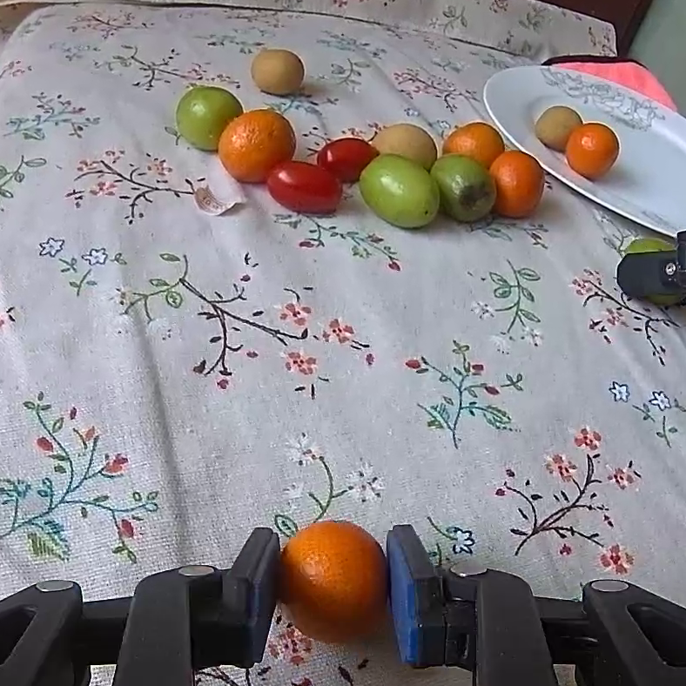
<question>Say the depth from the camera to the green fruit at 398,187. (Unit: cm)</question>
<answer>25.5 centimetres from the camera.</answer>
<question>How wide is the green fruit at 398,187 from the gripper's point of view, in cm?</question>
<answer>I'd put it at 3.5 centimetres.</answer>
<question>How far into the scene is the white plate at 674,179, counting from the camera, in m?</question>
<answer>About 0.363 metres.</answer>
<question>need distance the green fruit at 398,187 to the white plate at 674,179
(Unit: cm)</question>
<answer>I get 22.5 centimetres.</answer>
